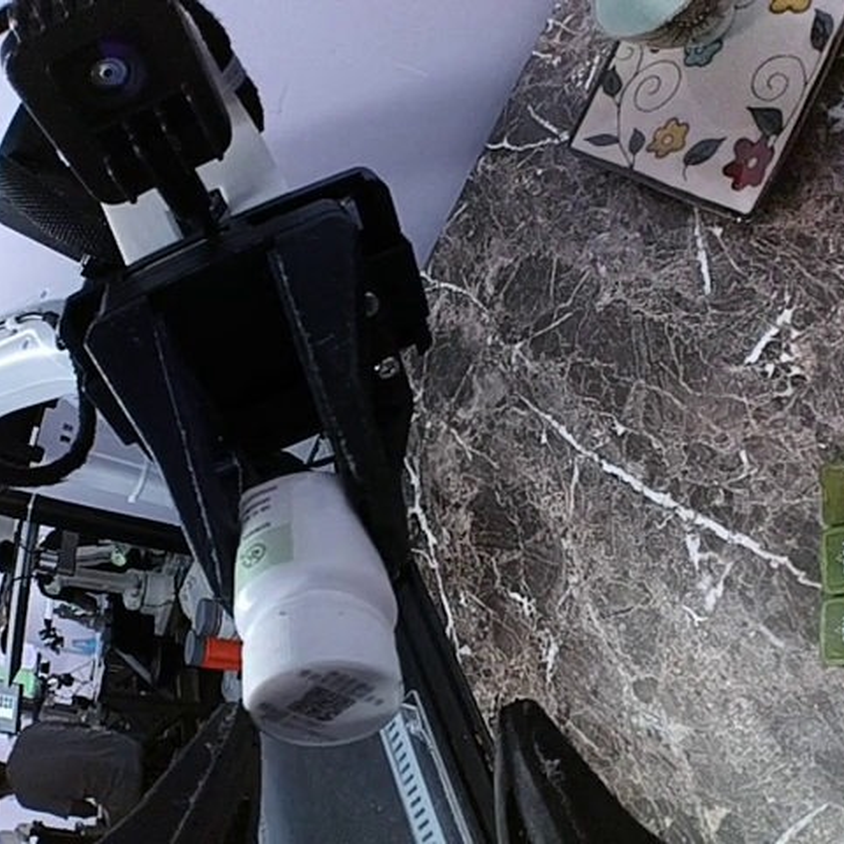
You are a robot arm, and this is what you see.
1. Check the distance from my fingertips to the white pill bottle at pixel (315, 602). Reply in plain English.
I'd put it at 2.6 centimetres.
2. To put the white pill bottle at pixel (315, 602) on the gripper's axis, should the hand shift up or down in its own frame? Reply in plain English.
Go up.
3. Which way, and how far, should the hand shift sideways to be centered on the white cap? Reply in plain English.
Approximately 0.8 centimetres left.
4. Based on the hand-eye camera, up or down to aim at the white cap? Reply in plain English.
Needs to go up.
